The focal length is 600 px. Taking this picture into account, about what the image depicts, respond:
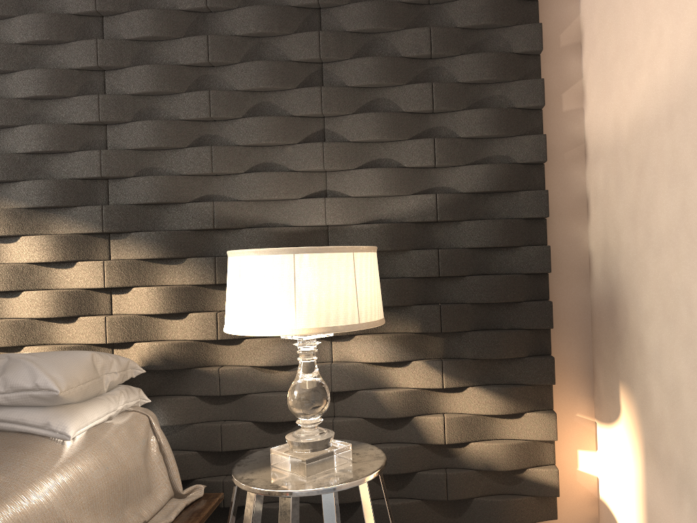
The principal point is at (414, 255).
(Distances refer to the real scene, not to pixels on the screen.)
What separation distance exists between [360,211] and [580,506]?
1.36 meters

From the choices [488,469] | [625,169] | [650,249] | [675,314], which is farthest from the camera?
[488,469]

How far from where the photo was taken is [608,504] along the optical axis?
6.85 feet

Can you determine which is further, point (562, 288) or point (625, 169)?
point (562, 288)

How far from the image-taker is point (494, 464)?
2130mm

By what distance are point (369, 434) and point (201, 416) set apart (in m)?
0.61

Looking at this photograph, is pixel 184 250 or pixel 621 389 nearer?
pixel 621 389

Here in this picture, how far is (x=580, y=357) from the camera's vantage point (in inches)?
87.6

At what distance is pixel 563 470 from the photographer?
2221 millimetres

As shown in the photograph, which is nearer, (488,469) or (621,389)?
(621,389)

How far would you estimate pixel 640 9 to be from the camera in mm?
1619

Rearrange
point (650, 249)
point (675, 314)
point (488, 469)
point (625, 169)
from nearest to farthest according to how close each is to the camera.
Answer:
point (675, 314) < point (650, 249) < point (625, 169) < point (488, 469)

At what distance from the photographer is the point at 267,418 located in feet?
7.01

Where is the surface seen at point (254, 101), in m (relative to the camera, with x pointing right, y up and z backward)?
(-0.58, 0.56, -2.18)

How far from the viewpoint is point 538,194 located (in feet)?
7.02

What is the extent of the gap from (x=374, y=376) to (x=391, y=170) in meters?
0.74

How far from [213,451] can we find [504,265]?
1240 millimetres

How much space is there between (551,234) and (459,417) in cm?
75

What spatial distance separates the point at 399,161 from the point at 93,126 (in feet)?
3.69

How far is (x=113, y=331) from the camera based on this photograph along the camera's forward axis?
214cm

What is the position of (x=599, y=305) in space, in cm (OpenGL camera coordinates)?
(65, -18, -211)

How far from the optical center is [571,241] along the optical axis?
2.23 m

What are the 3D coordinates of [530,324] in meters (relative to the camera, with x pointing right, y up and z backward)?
(0.42, -0.25, -2.15)
